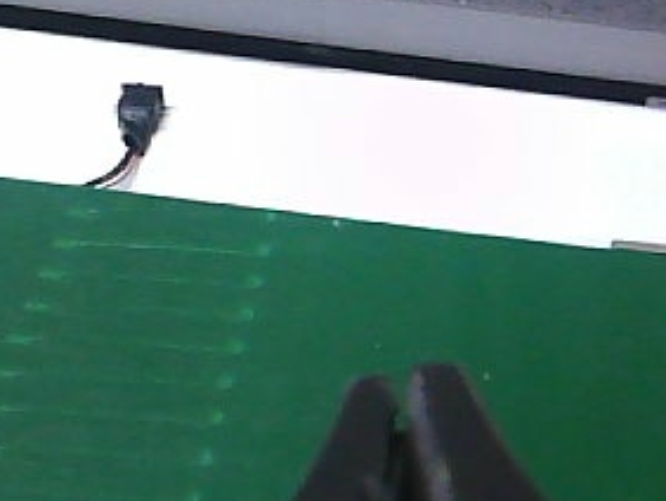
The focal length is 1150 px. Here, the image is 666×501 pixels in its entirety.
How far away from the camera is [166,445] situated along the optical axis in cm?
38.0

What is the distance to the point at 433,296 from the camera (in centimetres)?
41.7

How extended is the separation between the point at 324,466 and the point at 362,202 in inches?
17.96

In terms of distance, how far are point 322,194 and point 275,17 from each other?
0.114 meters

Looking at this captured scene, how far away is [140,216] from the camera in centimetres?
44.6

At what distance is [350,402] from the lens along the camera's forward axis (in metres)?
0.107

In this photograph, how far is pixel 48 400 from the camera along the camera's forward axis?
392 mm

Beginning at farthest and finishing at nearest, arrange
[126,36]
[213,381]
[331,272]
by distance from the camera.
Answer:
[126,36] → [331,272] → [213,381]

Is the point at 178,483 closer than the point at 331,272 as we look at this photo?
Yes

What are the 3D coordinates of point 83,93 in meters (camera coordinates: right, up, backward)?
(-0.129, 0.082, -0.606)

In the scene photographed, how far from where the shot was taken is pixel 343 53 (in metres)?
0.619

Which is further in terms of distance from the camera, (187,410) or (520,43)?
(520,43)

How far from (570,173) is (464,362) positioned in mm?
194

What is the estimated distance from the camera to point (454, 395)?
108 millimetres

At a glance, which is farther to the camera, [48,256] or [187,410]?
[48,256]

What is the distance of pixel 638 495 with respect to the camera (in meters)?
0.363

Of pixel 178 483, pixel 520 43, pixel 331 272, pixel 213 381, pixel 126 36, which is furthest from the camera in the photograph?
pixel 126 36

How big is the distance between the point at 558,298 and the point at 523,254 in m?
0.024

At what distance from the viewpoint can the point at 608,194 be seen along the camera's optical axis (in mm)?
551

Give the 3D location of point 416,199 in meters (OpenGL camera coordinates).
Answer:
(0.040, 0.024, -0.550)

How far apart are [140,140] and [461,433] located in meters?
0.492

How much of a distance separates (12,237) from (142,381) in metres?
0.085

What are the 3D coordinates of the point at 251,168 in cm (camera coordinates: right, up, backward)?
(-4.0, 4.0, -56.7)
